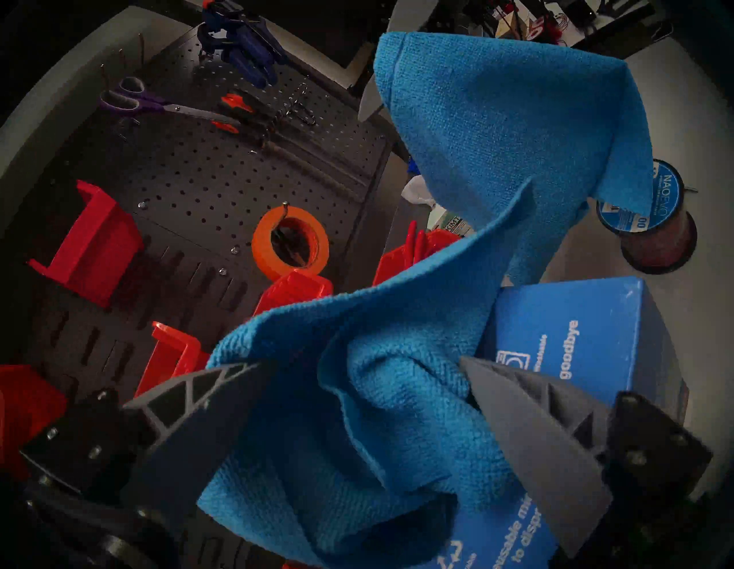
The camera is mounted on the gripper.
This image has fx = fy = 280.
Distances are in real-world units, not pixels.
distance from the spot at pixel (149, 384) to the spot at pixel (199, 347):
17.3 centimetres
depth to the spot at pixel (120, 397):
30.3 centimetres
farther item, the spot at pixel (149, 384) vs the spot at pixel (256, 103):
the spot at pixel (256, 103)
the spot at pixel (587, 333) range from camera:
10.5 centimetres
